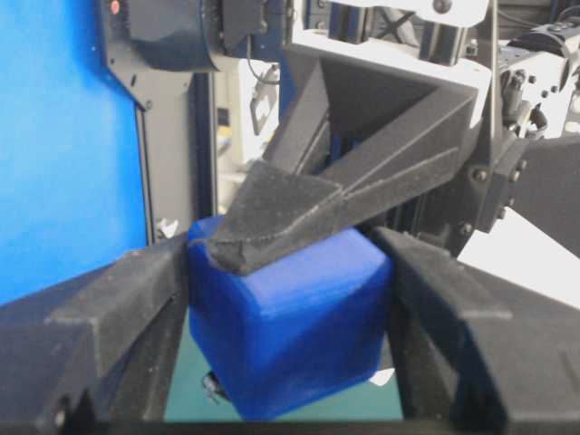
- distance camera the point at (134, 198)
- 23.4 in
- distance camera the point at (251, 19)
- 19.6 in
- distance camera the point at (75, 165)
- 19.7 in
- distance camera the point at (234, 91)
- 36.2 in
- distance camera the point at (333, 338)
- 4.9 in
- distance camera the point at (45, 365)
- 3.1 in
